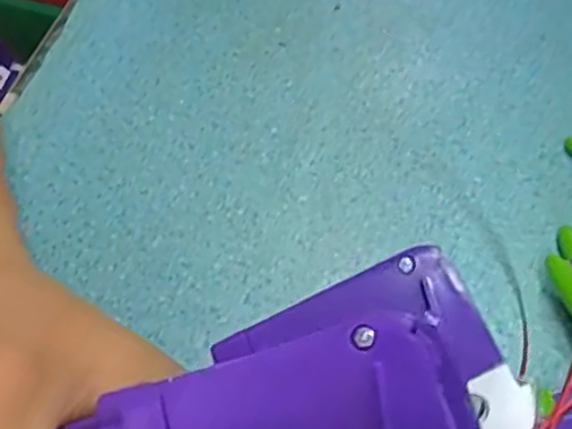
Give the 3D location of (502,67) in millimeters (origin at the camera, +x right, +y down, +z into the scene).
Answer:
(121, -83, 386)

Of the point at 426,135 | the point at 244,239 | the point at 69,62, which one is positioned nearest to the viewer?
the point at 244,239

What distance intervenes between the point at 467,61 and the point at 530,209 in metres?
0.11

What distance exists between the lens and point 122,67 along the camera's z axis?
0.39m

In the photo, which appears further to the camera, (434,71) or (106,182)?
(434,71)

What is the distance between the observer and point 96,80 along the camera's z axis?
0.39 m

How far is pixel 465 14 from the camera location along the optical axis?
41.8 cm

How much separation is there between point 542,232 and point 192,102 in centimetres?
18.9

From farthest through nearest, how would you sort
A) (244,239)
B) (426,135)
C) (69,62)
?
(69,62)
(426,135)
(244,239)

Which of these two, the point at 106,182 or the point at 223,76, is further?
the point at 223,76

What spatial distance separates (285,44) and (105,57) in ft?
0.34

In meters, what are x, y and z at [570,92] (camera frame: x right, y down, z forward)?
(0.155, -0.067, 0.376)

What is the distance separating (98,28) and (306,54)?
0.12 metres

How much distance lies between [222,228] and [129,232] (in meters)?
0.04

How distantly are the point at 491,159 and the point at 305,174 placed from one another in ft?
0.31

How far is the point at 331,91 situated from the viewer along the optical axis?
14.84 inches

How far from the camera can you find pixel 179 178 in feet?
1.12

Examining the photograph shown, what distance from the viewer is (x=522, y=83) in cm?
38.1

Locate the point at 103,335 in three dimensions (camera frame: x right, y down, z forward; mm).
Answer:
(-47, 31, 184)

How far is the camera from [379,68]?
388mm

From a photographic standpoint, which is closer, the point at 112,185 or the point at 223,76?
the point at 112,185

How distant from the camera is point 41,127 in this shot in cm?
36.4

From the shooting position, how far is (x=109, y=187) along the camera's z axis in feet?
1.11
